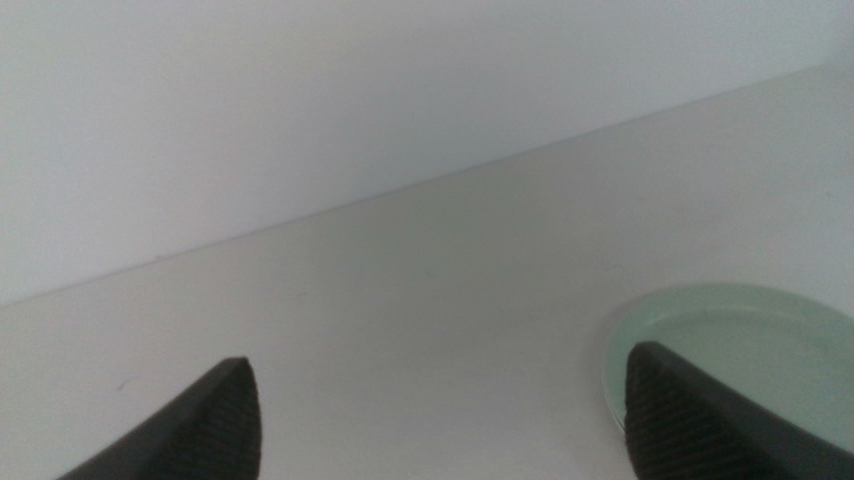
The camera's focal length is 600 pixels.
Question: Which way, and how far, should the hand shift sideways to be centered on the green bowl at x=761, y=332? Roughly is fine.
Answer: 24 centimeters right

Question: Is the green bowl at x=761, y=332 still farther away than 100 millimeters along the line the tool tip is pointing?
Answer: Yes

